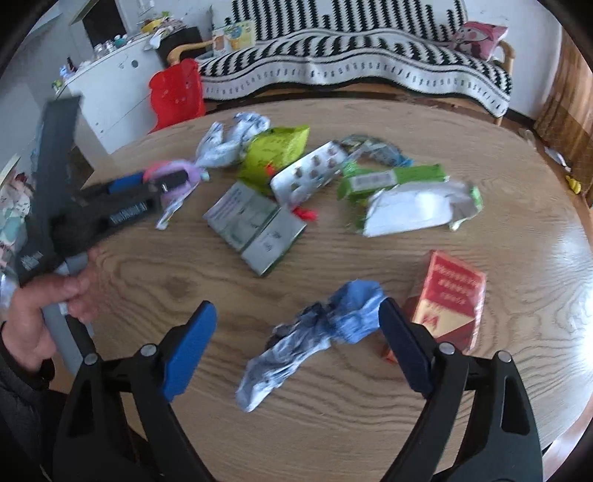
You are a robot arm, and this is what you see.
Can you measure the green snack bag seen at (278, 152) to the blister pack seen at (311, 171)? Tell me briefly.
Best guess: 1.5 inches.
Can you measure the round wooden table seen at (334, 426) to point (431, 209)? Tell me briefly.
Best guess: 7.3 inches.
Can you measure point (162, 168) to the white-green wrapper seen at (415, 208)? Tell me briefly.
Best guess: 9.0 inches.
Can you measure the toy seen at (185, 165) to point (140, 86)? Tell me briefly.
Best guess: 62.5 inches.
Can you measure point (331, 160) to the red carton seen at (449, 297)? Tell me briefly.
Best guess: 7.1 inches.
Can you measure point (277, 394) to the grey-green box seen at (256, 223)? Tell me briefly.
Best guess: 5.7 inches.
